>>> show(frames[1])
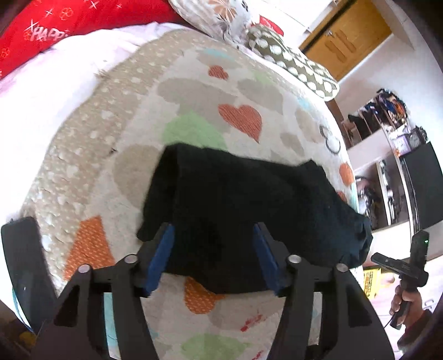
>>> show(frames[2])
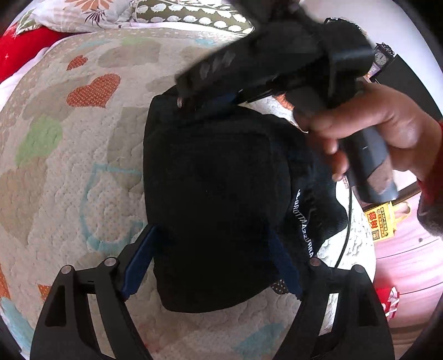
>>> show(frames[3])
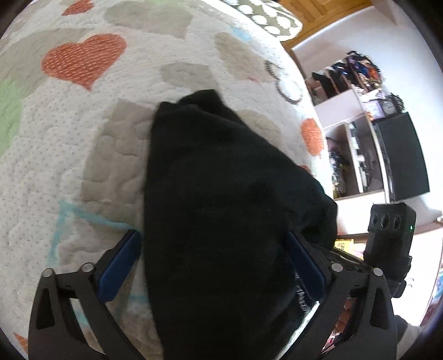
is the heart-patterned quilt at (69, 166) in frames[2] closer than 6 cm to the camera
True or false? false
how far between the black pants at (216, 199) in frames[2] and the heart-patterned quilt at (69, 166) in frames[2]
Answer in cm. roughly 16 cm
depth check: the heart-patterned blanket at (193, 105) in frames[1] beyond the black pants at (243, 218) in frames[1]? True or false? true
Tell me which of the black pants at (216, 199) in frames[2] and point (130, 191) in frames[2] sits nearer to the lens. the black pants at (216, 199) in frames[2]
